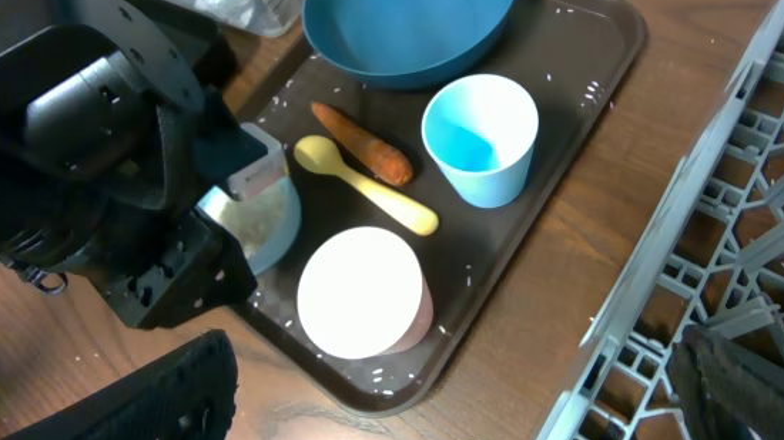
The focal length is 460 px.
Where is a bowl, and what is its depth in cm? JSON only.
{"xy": [408, 2], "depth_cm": 46.6}
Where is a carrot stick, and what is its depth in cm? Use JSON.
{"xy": [375, 153], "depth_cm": 37.7}
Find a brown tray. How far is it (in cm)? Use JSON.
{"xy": [575, 34], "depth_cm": 42.0}
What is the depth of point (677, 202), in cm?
24.1
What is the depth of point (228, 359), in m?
0.095
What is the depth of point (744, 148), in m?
0.332
